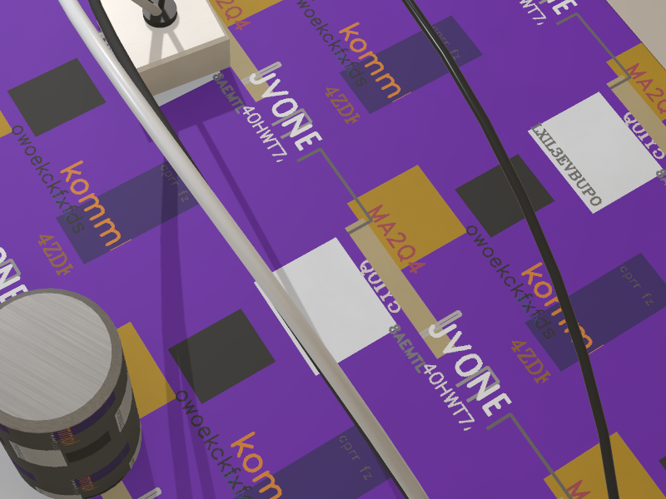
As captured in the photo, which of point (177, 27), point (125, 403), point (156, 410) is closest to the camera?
point (125, 403)

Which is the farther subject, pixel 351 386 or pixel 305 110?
pixel 305 110

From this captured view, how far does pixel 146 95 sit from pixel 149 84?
9.14 inches

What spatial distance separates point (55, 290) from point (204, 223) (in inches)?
6.41

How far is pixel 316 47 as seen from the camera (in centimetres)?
77.4

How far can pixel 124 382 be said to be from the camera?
1.882 ft

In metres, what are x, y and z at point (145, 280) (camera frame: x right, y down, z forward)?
(-0.102, 0.017, 0.704)

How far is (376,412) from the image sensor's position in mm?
679

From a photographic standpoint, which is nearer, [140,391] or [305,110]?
[140,391]

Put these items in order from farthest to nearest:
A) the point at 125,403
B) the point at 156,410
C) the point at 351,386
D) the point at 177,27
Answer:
the point at 177,27
the point at 156,410
the point at 125,403
the point at 351,386

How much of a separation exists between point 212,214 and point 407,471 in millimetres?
114

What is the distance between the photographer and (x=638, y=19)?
1609mm

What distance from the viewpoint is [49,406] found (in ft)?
1.785

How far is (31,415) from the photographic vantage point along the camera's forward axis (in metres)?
0.542

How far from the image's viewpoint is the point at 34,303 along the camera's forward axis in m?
0.563

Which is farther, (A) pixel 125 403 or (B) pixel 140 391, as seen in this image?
(B) pixel 140 391

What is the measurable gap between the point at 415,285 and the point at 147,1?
21.5 centimetres

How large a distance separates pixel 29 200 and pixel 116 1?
0.125 metres

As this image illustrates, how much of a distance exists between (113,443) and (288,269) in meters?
0.157

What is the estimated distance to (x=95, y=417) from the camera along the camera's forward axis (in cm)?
55.4

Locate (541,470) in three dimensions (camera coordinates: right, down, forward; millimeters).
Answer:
(108, 114, 671)

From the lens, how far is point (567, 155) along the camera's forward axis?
29.63 inches

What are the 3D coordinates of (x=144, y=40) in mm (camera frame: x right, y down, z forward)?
(-106, -118, 731)
